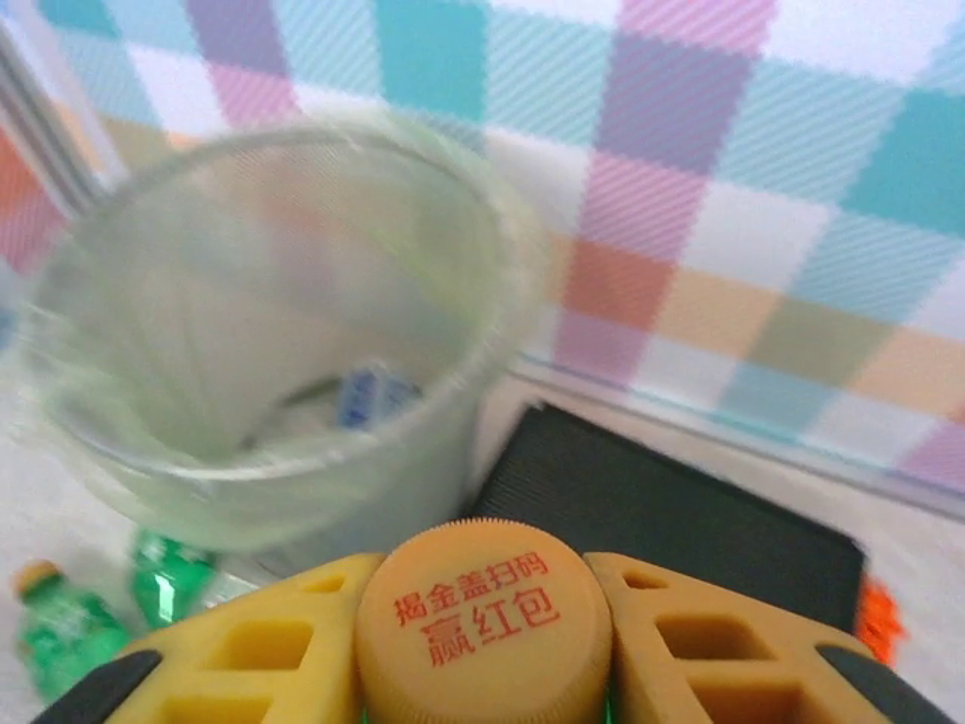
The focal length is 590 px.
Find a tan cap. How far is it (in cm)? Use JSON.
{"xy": [484, 622], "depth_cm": 6.7}
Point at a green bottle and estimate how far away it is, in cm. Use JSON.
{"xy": [172, 573], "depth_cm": 45.1}
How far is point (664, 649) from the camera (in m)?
0.063
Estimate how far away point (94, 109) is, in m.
0.616
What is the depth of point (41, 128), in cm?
64.7
